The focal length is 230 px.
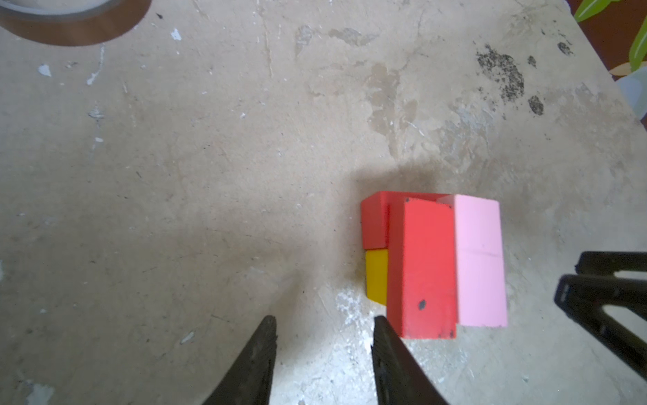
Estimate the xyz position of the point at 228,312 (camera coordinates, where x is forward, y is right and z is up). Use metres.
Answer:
(0.127, -0.052, -0.056)

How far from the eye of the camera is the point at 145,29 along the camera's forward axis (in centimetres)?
14.8

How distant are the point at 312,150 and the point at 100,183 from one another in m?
0.12

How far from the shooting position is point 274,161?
5.90 inches

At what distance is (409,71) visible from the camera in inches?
7.53

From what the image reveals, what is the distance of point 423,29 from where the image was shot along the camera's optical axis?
0.673 ft

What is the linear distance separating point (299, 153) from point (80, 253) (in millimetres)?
125

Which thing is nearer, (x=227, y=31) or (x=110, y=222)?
(x=110, y=222)

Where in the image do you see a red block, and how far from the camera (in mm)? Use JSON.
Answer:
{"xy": [421, 271], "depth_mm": 110}

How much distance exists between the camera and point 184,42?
15.2cm

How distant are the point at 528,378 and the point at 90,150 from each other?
306mm

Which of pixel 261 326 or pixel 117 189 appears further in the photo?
pixel 117 189

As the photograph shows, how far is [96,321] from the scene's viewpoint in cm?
11.4

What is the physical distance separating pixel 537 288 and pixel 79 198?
304mm

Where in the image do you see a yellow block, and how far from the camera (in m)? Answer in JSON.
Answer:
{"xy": [376, 276], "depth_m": 0.135}

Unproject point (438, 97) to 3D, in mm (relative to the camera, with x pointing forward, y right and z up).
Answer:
(193, 97, 82)

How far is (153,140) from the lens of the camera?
0.14m

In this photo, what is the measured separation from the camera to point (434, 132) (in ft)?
0.60

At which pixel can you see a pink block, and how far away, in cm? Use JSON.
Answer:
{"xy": [478, 259], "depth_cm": 11.8}

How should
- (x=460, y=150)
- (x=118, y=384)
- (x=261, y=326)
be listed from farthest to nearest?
1. (x=460, y=150)
2. (x=118, y=384)
3. (x=261, y=326)
